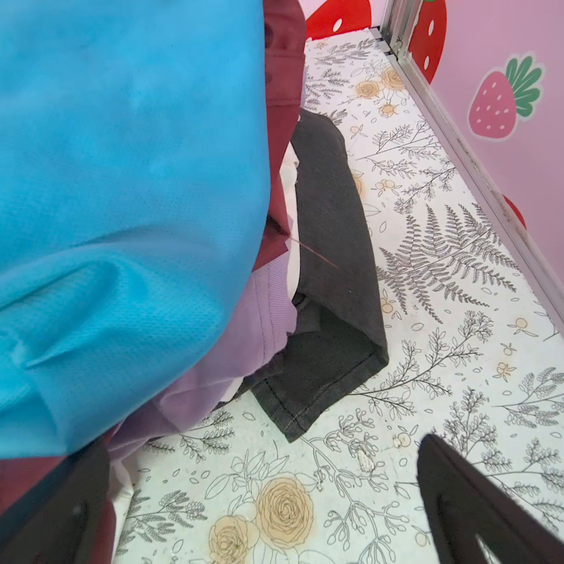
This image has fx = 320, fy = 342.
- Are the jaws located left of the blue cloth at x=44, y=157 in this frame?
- No
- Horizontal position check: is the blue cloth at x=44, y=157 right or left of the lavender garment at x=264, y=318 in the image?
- Left
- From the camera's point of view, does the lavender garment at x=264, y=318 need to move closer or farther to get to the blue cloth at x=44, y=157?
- Closer
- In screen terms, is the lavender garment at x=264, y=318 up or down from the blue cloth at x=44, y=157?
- Down
